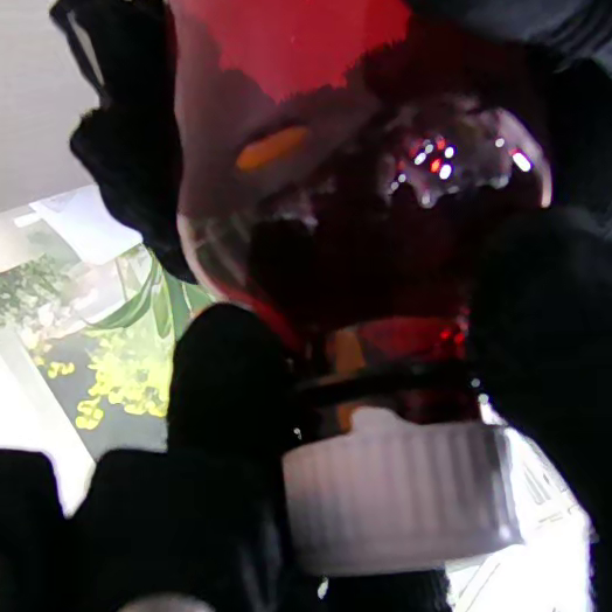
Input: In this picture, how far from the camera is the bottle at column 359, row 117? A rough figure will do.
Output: I'd estimate 10 cm.
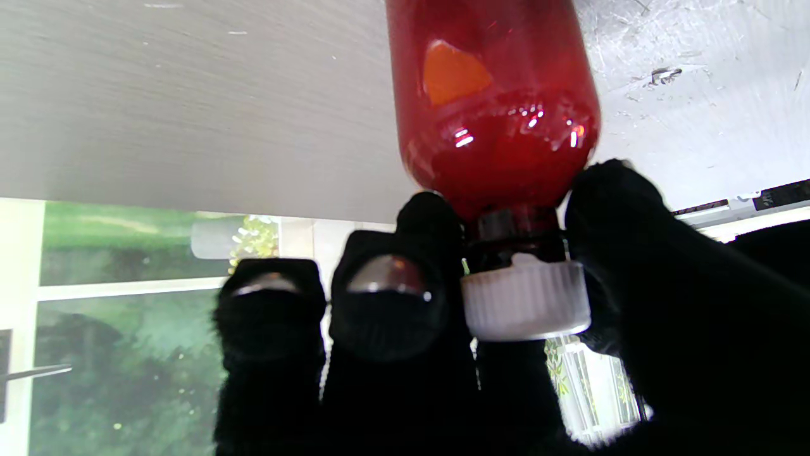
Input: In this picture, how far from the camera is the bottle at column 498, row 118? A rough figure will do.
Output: I'd estimate 8 cm.
